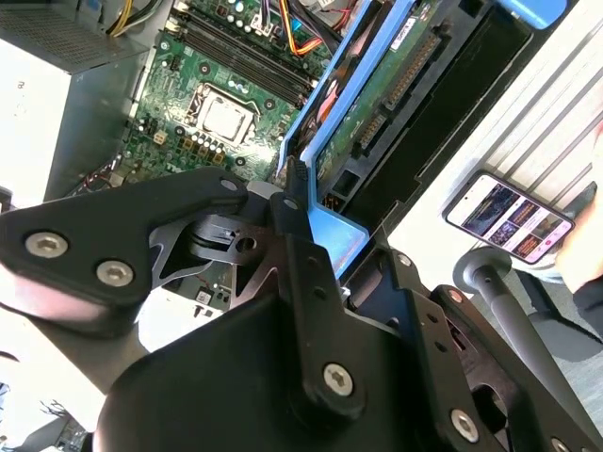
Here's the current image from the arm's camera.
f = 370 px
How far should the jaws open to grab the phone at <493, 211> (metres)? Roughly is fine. 0.08 metres
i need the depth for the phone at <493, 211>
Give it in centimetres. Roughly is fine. 47 centimetres
